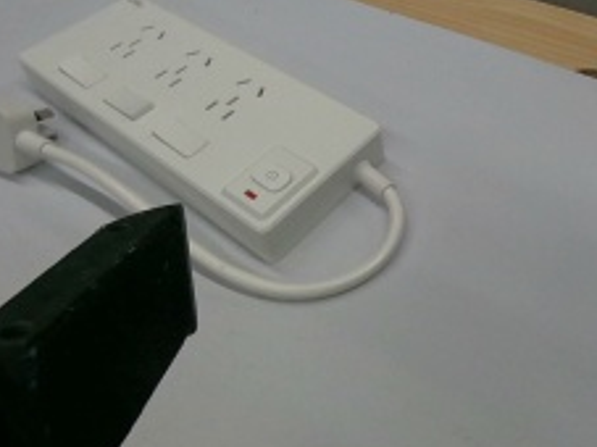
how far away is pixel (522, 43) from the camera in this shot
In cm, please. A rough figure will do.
Around 38 centimetres.
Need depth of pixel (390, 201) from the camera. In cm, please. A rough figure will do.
Around 28 centimetres.
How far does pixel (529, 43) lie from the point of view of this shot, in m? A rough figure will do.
Around 0.38 metres.
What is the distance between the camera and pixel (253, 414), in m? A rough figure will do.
Around 0.23 metres.
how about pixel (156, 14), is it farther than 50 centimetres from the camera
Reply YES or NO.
NO.
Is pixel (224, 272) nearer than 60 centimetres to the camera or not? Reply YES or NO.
YES.
